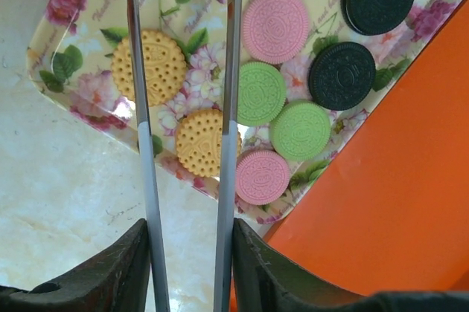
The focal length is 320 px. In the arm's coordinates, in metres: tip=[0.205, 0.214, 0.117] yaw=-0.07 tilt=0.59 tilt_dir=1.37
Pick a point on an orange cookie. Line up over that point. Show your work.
Orange cookie: pixel (197, 139)
Where the gripper would land: (184, 173)
Error right in the picture ≈ 0.009 m
Error up in the picture ≈ 0.025 m
Picture right, in the arm's axes = (cos(yaw), sin(yaw)) = (cos(-0.07), sin(-0.07)) = (0.998, -0.070)
Picture up, in the arm's axes = (-sin(yaw), cos(yaw)) = (0.070, 0.998)
Move = error right · picture right + error up · picture up = 0.009 · (0.998, -0.070) + 0.025 · (0.070, 0.998) = (0.011, 0.024) m
Goal = tip + move = (0.205, 0.214) + (0.011, 0.024) = (0.216, 0.238) m
Length of the move = √(0.011² + 0.024²) = 0.026 m
Lined up to begin with (within 0.02 m)? 0.026 ≥ 0.02, so no
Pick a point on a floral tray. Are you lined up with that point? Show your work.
Floral tray: pixel (81, 30)
Where the gripper would land: (184, 173)
Error right in the picture ≈ -0.067 m
Error up in the picture ≈ 0.096 m
Picture right, in the arm's axes = (cos(yaw), sin(yaw)) = (cos(-0.07), sin(-0.07)) = (0.998, -0.070)
Picture up, in the arm's axes = (-sin(yaw), cos(yaw)) = (0.070, 0.998)
Move = error right · picture right + error up · picture up = -0.067 · (0.998, -0.070) + 0.096 · (0.070, 0.998) = (-0.060, 0.100) m
Goal = tip + move = (0.205, 0.214) + (-0.060, 0.100) = (0.145, 0.314) m
Length of the move = √((-0.060)² + 0.100²) = 0.117 m
Lined up (within 0.02 m)? 0.117 ≥ 0.02, so no
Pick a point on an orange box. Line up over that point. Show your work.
Orange box: pixel (401, 223)
Where the gripper would land: (184, 173)
Error right in the picture ≈ 0.193 m
Error up in the picture ≈ -0.054 m
Picture right, in the arm's axes = (cos(yaw), sin(yaw)) = (cos(-0.07), sin(-0.07)) = (0.998, -0.070)
Picture up, in the arm's axes = (-sin(yaw), cos(yaw)) = (0.070, 0.998)
Move = error right · picture right + error up · picture up = 0.193 · (0.998, -0.070) + (-0.054) · (0.070, 0.998) = (0.189, -0.067) m
Goal = tip + move = (0.205, 0.214) + (0.189, -0.067) = (0.394, 0.147) m
Length of the move = √(0.189² + (-0.067)²) = 0.201 m
Lined up to begin with (within 0.02 m)? 0.201 ≥ 0.02, so no
